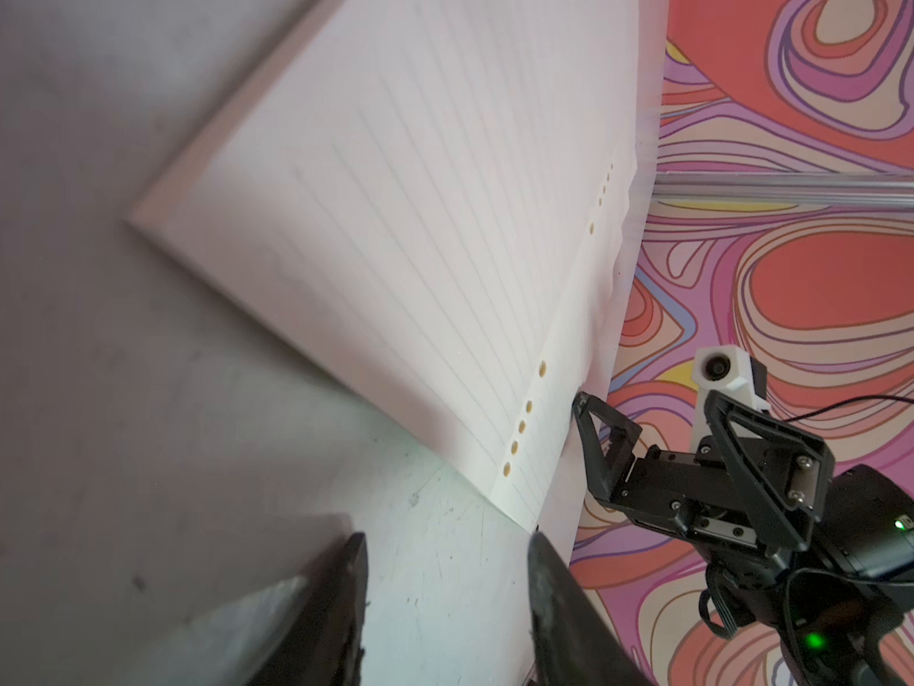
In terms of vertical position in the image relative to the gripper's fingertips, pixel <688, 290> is further up.
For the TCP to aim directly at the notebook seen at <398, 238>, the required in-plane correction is 1 centimeter left and 7 centimeters up.
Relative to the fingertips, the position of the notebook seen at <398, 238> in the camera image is higher.
